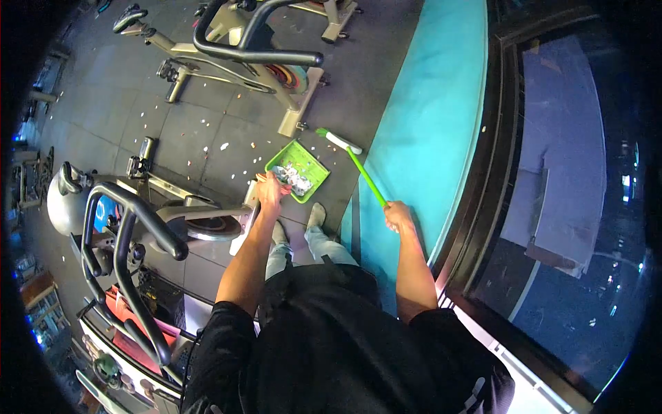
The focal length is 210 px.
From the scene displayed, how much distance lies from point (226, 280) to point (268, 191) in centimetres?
22.9

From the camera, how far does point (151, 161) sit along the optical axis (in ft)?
3.740

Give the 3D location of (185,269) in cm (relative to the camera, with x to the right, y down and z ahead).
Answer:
(-115.5, 48.3, 129.8)

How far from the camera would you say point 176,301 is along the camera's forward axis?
1144mm

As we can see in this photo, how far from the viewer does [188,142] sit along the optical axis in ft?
3.803

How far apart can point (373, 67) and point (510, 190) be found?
1.265 m

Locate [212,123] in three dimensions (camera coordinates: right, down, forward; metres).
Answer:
(-0.818, -0.556, 1.174)

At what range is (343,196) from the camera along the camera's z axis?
1386 millimetres

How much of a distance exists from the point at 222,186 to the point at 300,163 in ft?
1.778

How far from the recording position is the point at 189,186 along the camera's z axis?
122.1cm

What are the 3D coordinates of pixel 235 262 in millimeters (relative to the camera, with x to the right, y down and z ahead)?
(-190, 107, 368)

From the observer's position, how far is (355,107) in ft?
4.132

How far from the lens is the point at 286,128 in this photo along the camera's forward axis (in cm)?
114.6

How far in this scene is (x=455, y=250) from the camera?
1.464 feet

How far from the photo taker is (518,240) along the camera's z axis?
1031mm

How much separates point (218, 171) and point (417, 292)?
1.316 m

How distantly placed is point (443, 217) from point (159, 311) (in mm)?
1683

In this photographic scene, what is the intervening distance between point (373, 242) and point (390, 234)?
9.5 centimetres
